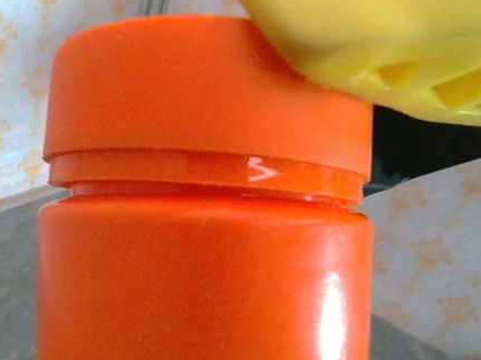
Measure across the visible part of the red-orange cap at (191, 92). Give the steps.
Physical span ≈ 4.4 cm
Edge pixels: (52, 85), (367, 103)
Apparent span = sqrt((367 - 52)^2 + (103 - 85)^2) = 316 px
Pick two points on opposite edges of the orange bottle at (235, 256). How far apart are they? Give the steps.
Physical span ≈ 4.6 cm
Edge pixels: (39, 251), (370, 261)
Apparent span = sqrt((370 - 39)^2 + (261 - 251)^2) = 331 px
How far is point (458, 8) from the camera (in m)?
0.047
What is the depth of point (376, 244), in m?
0.667
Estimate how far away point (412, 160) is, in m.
0.125
